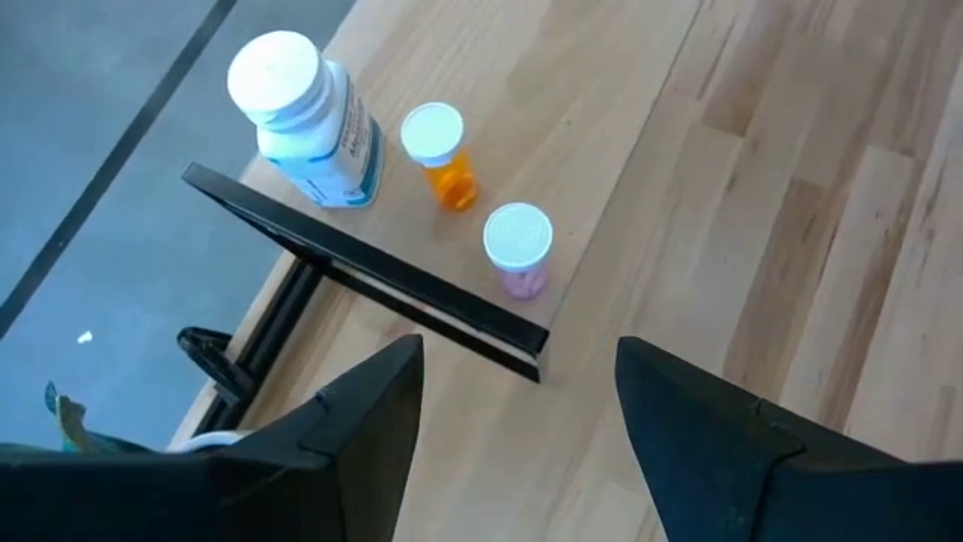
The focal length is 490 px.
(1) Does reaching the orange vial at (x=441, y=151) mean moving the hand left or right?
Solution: left
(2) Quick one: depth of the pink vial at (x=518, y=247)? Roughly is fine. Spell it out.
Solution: eighteen centimetres
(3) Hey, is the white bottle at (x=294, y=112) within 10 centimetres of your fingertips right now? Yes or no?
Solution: no
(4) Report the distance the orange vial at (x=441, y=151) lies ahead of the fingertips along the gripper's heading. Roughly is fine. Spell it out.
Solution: eleven centimetres
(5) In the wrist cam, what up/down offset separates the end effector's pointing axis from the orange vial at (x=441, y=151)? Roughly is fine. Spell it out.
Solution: four centimetres up
